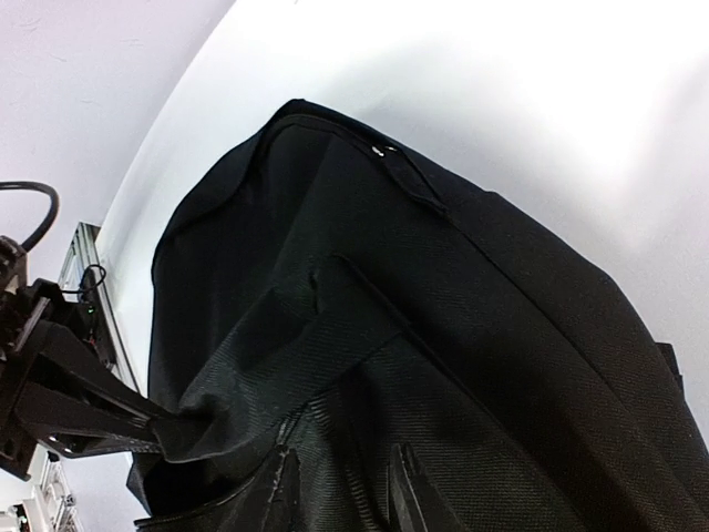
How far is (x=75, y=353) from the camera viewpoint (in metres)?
0.147

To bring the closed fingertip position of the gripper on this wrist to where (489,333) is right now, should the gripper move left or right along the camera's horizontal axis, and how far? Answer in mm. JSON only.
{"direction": "right", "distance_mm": 44}

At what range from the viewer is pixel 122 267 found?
51.6 centimetres

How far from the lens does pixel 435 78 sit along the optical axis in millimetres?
270

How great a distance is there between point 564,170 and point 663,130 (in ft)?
0.254

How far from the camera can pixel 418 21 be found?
0.286 metres

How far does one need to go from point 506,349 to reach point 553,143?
0.171 meters

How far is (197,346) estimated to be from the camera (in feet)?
0.811

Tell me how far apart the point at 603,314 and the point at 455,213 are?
0.065 meters

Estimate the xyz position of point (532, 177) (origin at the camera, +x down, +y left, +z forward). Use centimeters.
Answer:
(-5.8, -12.0, 22.4)

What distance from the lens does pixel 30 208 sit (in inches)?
19.53

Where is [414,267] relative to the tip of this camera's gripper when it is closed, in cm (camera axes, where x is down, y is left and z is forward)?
(-5.1, -2.2, 4.2)

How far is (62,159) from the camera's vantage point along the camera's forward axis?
0.483 meters

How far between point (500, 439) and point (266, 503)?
7.1 cm

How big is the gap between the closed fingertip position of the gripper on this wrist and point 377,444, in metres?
0.016

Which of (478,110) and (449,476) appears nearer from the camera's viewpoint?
(449,476)

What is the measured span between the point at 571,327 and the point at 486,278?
1.32 inches

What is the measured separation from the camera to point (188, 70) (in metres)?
0.495

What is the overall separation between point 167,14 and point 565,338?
1.996 feet

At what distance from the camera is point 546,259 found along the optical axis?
0.401 ft

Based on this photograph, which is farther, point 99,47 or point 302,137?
point 99,47

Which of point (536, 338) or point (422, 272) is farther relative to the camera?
point (422, 272)

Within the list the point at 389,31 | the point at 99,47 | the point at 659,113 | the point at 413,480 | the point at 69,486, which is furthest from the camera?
the point at 69,486

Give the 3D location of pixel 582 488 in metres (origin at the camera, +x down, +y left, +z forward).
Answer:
(0.066, -0.070, 0.085)

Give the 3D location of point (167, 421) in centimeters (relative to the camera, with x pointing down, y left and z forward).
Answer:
(7.0, 8.1, 15.0)

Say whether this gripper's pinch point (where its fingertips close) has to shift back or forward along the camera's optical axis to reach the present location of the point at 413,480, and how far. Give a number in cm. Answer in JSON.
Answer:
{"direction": "back", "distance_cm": 2.3}

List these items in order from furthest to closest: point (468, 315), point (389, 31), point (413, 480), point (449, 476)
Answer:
point (389, 31) > point (468, 315) > point (449, 476) > point (413, 480)
